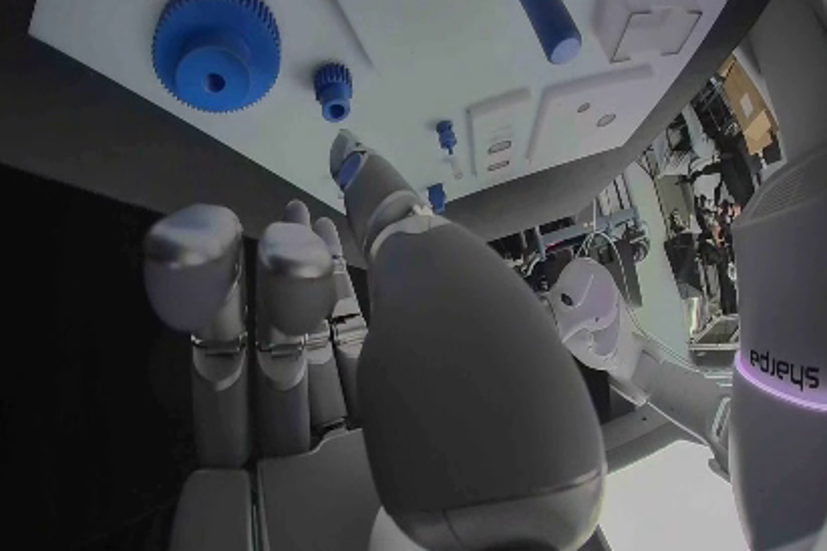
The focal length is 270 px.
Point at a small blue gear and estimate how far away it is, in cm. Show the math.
Pixel: (333, 87)
Opposite edges: (332, 63), (332, 121)
Apparent size = 121 - 63 = 58 px
Real size: about 2.6 cm
Depth = focal length * real size / apparent size = 270 * 2.6 / 58 = 12.1 cm
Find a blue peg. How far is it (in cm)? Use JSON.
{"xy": [546, 9], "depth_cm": 7.7}
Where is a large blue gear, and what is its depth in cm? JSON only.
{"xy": [218, 45], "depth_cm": 7.9}
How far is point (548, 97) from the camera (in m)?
0.179
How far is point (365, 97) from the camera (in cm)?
16.0
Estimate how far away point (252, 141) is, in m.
0.164
